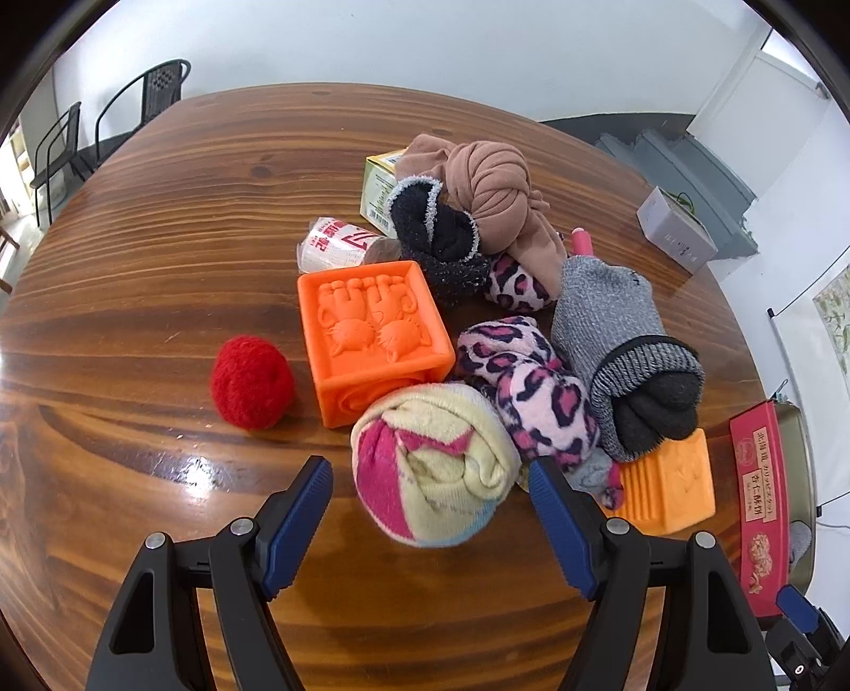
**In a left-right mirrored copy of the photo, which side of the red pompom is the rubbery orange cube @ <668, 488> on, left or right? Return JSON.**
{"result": "left"}

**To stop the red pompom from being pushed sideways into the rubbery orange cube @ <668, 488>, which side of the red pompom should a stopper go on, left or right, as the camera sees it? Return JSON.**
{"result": "right"}

